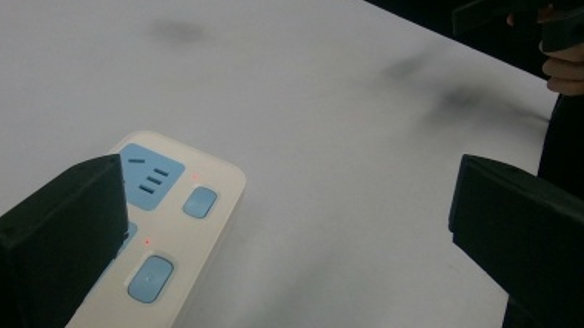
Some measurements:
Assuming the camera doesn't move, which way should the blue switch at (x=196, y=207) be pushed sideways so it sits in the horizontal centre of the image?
Right

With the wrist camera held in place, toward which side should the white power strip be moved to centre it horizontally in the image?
Right

